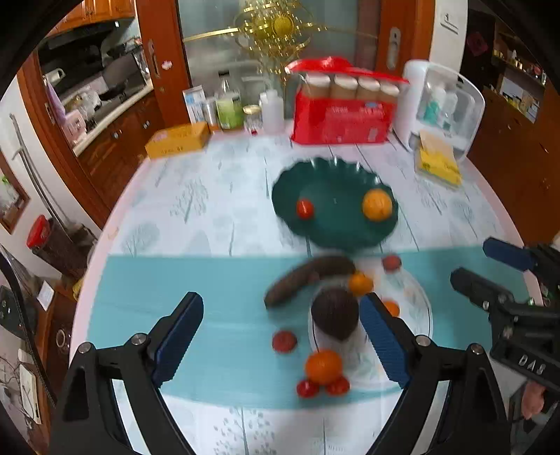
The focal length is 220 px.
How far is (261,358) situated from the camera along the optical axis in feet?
0.826

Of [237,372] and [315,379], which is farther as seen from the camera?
[237,372]

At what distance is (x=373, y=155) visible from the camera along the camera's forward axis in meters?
0.508

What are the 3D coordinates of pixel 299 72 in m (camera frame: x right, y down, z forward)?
(0.044, -0.353, 0.361)

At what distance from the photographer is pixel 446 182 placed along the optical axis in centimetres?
42.9

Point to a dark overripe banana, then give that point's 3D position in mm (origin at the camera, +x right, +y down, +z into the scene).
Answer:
(307, 275), at (40, 53, 289)

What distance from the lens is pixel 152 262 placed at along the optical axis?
33.9 cm

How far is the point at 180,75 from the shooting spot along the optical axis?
0.481m

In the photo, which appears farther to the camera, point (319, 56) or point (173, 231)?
point (319, 56)

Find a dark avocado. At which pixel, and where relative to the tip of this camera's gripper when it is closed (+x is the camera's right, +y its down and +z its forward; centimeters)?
(335,313), offset (6.5, 5.3, 10.2)

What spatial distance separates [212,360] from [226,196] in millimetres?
307

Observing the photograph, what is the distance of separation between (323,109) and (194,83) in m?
0.441

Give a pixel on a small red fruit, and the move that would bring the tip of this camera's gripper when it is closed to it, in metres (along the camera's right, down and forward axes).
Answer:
(304, 208), offset (0.044, -0.083, 0.227)

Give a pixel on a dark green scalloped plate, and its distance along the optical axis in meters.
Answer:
(333, 175), 0.443 meters

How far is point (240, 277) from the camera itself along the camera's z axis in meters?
0.322

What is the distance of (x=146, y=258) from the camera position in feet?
1.125

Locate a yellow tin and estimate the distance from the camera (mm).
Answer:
[176, 140], 508 mm

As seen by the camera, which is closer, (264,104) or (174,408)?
(174,408)

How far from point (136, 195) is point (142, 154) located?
1385mm

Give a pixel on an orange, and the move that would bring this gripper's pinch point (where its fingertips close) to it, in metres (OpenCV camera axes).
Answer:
(376, 204), offset (0.169, -0.090, 0.210)

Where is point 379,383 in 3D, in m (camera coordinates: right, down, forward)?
(0.137, 0.199, 0.219)

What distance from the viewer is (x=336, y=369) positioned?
21.0 centimetres

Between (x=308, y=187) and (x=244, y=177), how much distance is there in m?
0.143
